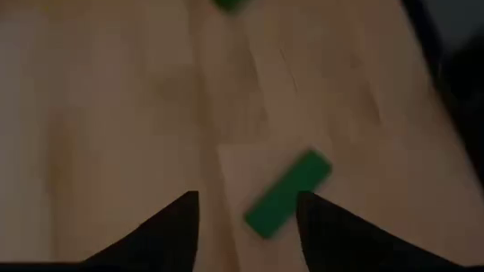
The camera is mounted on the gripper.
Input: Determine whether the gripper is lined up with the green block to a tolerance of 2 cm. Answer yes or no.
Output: No.
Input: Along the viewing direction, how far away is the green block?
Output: 21.4 cm.
